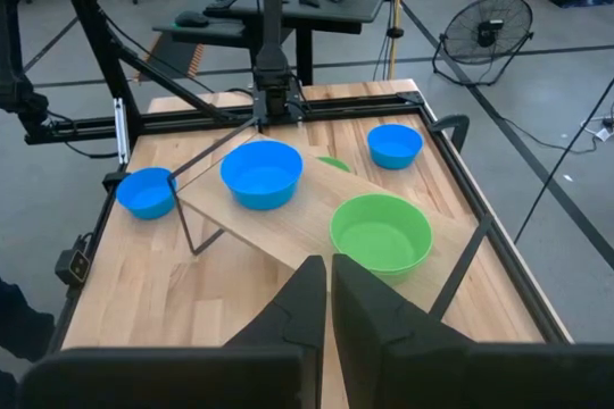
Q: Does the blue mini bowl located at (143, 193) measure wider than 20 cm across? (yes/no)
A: no
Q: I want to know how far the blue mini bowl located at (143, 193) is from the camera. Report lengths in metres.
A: 0.770
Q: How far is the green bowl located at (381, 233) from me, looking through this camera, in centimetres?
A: 47.4
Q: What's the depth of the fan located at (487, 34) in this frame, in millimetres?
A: 2553
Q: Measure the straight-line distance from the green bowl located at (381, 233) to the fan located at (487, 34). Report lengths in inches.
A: 107.0
